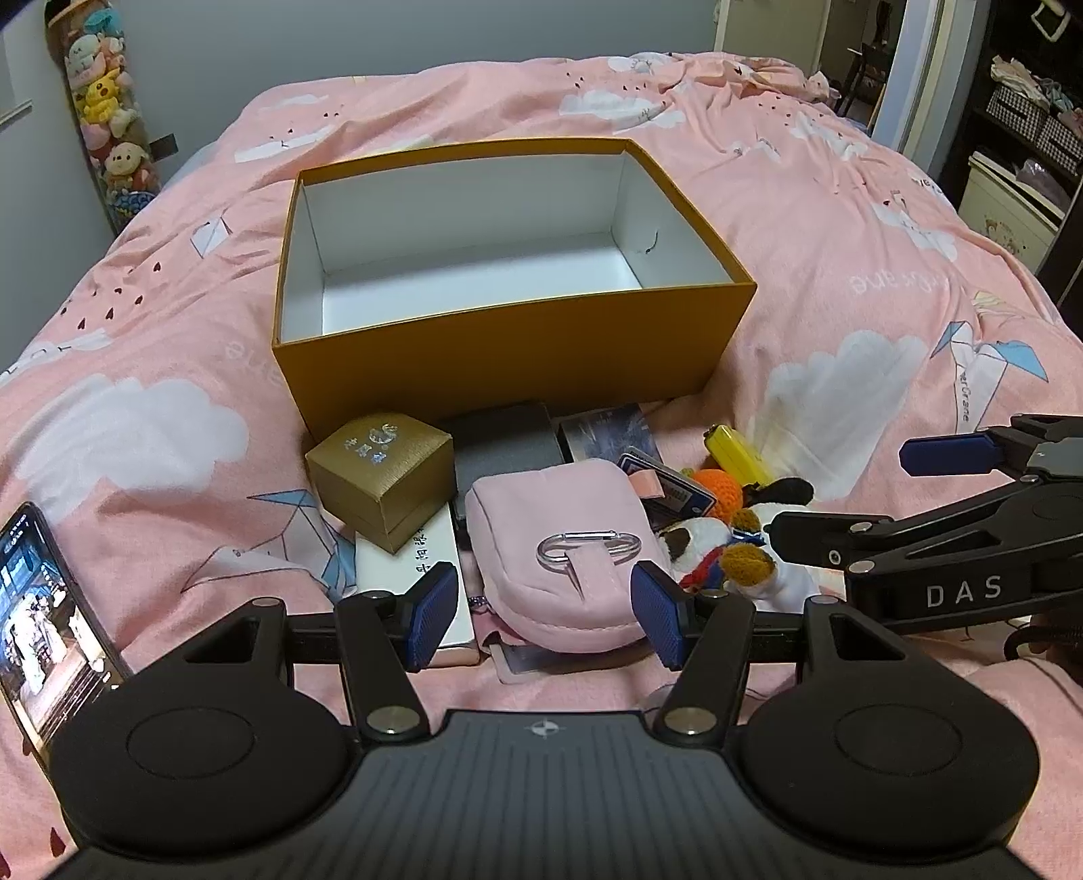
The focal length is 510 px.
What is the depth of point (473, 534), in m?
0.241
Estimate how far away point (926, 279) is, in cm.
30.4
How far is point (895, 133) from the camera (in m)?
2.183
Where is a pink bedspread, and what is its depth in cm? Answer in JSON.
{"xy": [847, 305], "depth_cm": 31.2}
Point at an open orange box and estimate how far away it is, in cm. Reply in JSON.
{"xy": [515, 359], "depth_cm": 29.3}
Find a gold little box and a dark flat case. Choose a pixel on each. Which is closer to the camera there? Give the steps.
Gold little box: pixel (380, 474), depth ≈ 23.7 cm
Dark flat case: pixel (505, 447), depth ≈ 30.7 cm
Depths: 23.7 < 30.7
Answer: gold little box
